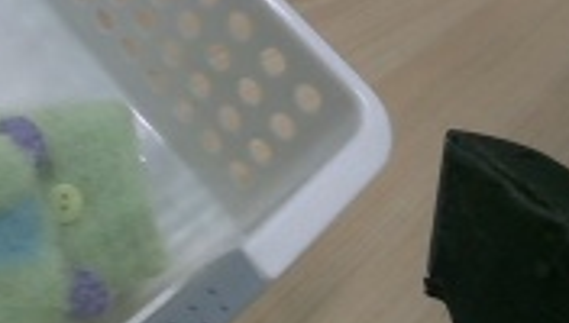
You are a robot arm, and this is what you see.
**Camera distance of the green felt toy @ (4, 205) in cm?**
About 17.5 cm.

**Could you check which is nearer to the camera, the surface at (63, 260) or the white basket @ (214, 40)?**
The surface at (63, 260).

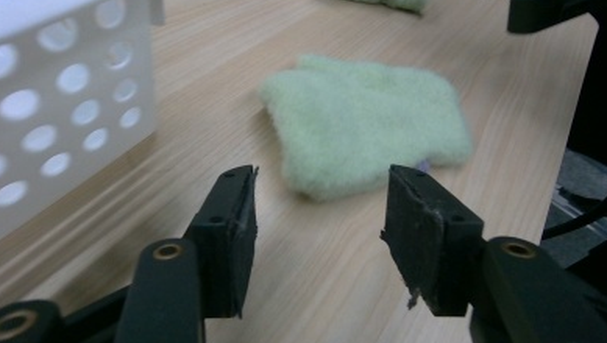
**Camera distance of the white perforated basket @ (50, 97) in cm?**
About 9.1 cm.

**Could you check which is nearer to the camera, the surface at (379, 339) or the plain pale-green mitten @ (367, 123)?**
The surface at (379, 339).

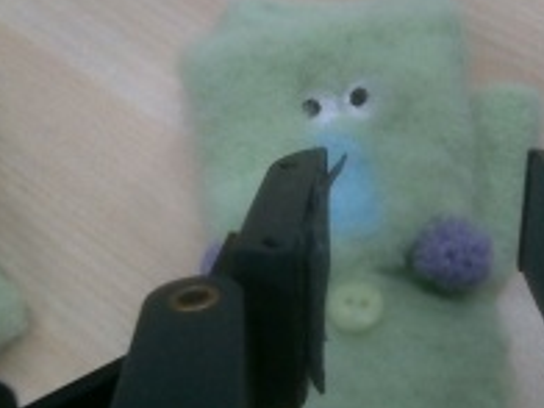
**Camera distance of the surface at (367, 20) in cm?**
About 13.9 cm.

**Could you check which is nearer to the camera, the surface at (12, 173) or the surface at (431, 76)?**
The surface at (431, 76).

